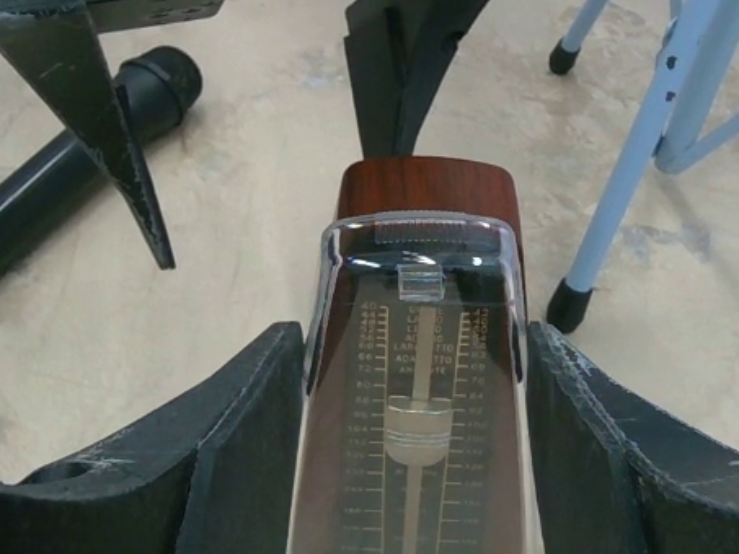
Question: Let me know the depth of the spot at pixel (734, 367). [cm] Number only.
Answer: 35.5

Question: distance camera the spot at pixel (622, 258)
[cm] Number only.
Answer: 40.3

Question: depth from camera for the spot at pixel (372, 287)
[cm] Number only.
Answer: 13.3

